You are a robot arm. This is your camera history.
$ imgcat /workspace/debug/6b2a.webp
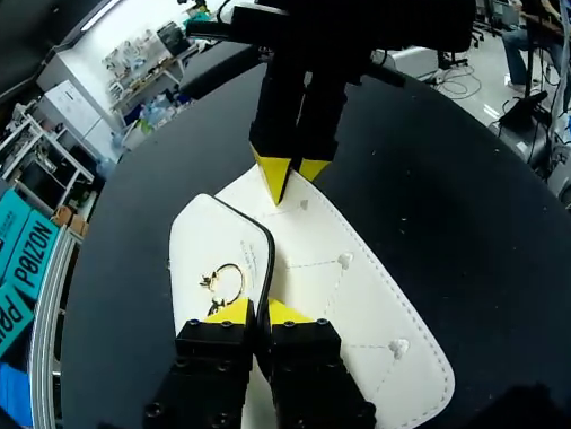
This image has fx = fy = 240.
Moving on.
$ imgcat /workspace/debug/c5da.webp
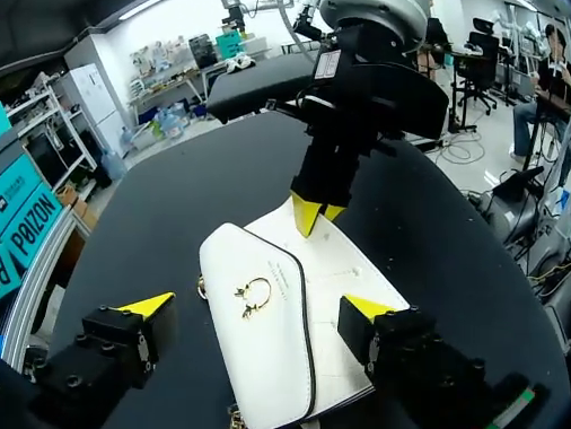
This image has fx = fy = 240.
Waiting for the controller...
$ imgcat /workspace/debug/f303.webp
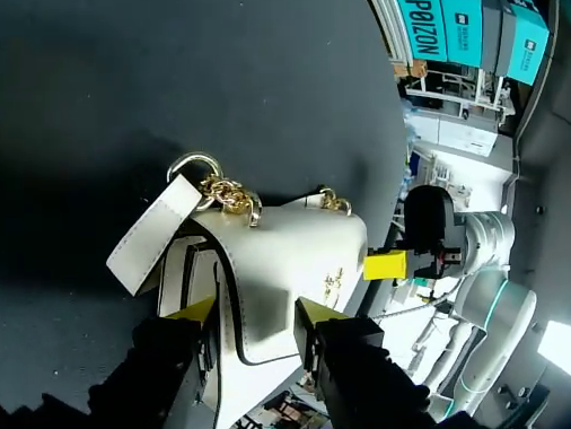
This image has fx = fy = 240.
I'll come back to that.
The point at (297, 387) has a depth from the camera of 64.9 inches.
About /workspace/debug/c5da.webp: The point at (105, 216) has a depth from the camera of 18.1 inches.
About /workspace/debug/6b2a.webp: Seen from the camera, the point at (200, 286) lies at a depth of 5.7 inches.
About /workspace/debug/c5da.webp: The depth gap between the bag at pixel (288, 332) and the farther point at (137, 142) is 130.0 inches.
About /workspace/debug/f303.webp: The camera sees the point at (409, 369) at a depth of 64.4 inches.
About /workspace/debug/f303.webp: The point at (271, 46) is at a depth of 5.5 inches.
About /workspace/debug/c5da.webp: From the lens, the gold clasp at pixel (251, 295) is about 6.9 inches away.
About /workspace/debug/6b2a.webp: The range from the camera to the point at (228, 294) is 5.1 inches.
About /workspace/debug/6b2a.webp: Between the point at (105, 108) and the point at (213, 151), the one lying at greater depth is the point at (105, 108).
